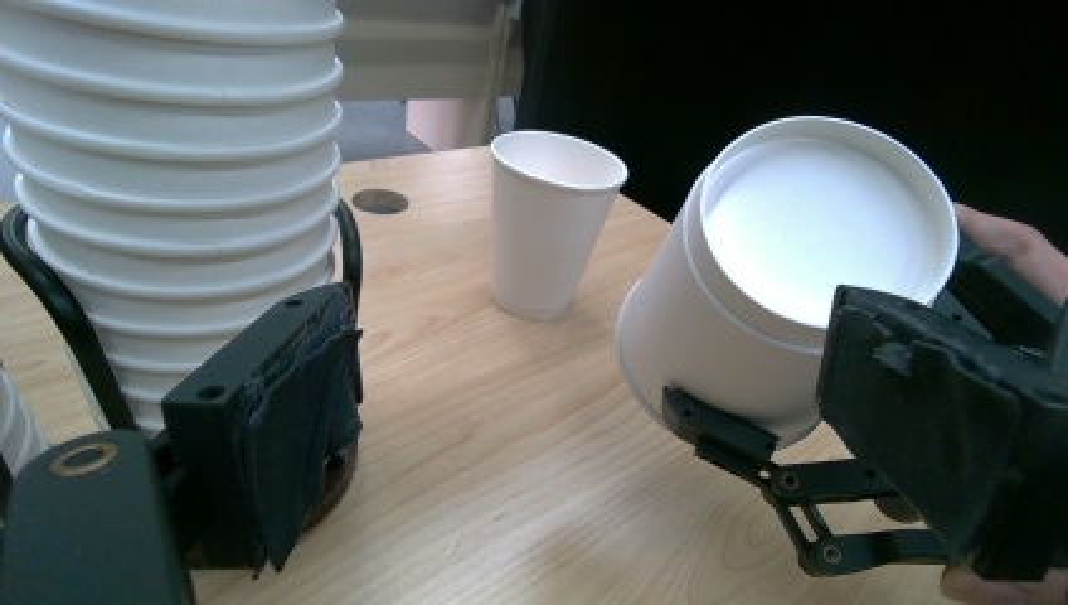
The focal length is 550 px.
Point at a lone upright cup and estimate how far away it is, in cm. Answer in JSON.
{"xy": [550, 220], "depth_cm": 33.3}
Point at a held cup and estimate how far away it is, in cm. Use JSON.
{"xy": [769, 276], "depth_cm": 15.1}
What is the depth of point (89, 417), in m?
0.260
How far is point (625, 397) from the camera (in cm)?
34.0
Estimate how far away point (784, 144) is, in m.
0.157
